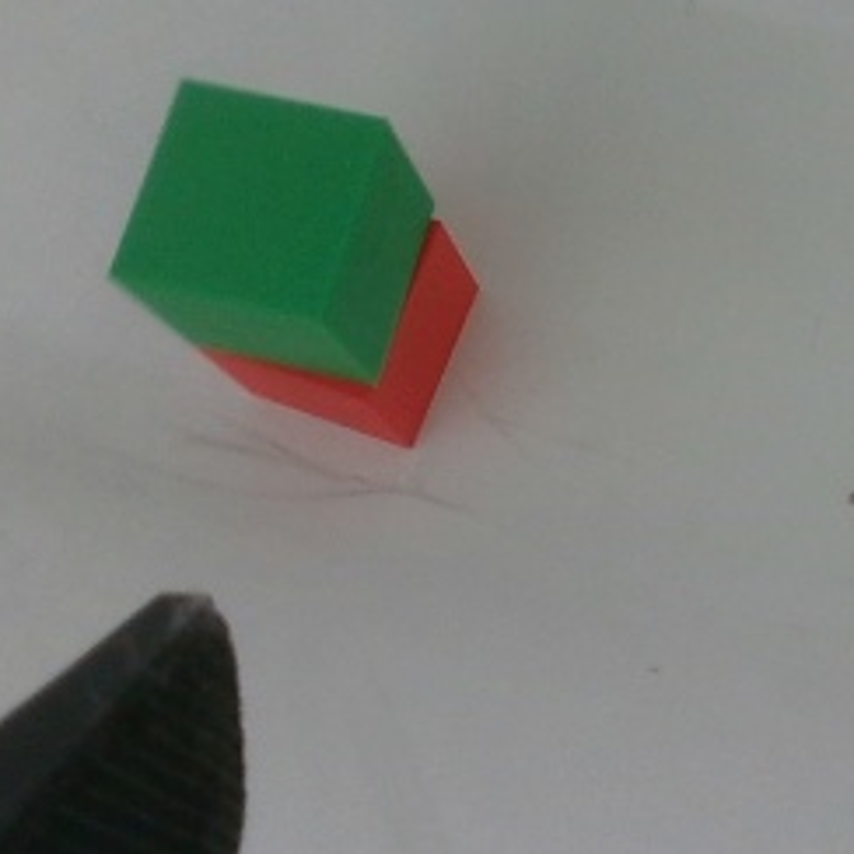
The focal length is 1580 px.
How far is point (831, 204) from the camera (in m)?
0.453
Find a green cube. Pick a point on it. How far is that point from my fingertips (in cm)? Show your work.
Where the fingertips would meet: at (691, 708), depth ≈ 11.9 cm
Green cube: at (278, 218), depth ≈ 35.0 cm
Ahead = object depth - fingertip depth = 35.0 - 11.9 = 23.1 cm
Right of the fingertips ≈ -7.8 cm
Down from the fingertips ≈ -4.7 cm
Distance = sqrt(ahead^2 + right^2 + down^2) = sqrt(23.1^2 + (-7.8)^2 + (-4.7)^2) = 24.8 cm
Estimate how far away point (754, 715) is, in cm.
40.8
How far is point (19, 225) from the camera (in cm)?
48.1
